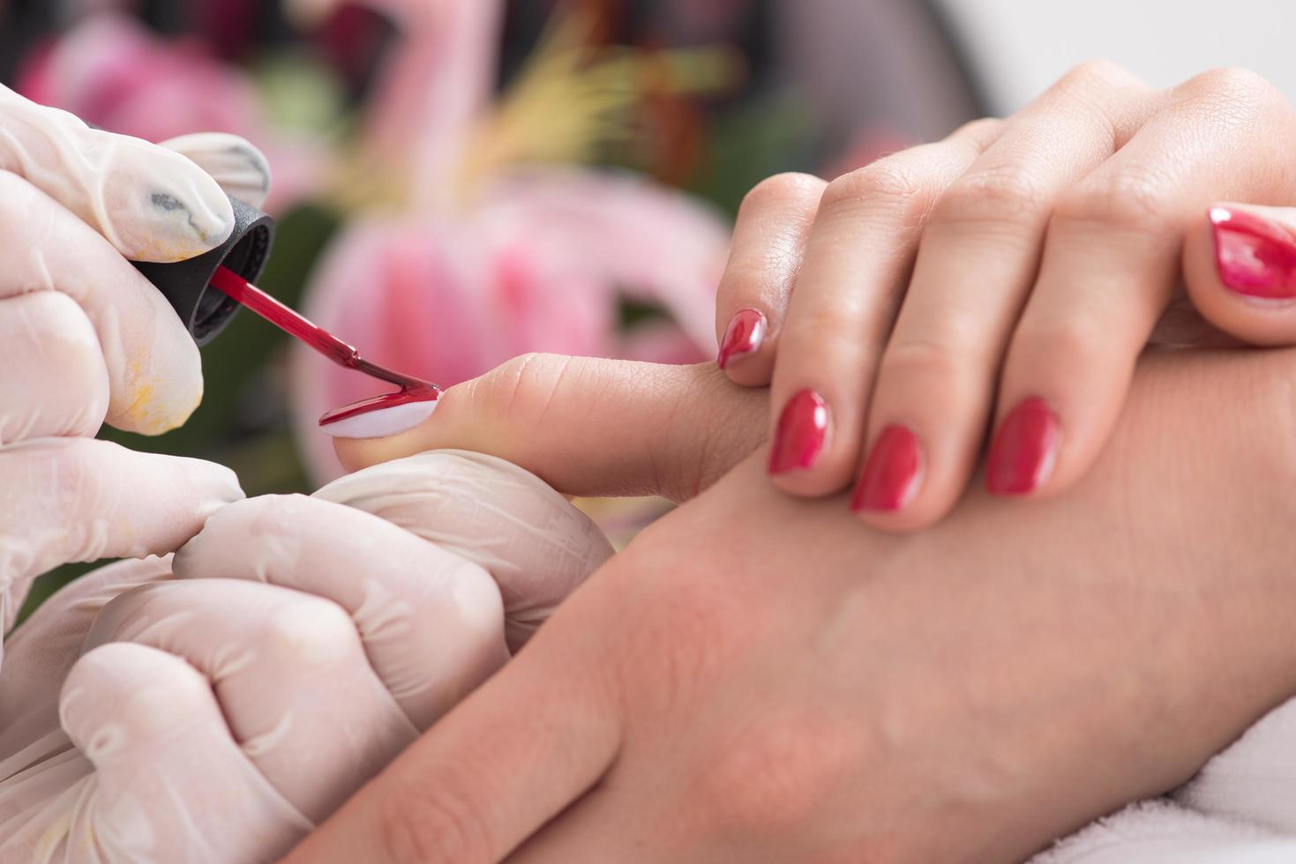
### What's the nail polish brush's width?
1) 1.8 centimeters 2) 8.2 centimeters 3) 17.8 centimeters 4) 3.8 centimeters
1)

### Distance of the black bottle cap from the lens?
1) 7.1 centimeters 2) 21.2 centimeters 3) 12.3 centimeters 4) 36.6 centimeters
2)

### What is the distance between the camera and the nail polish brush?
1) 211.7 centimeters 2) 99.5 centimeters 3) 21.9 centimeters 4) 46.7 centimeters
3)

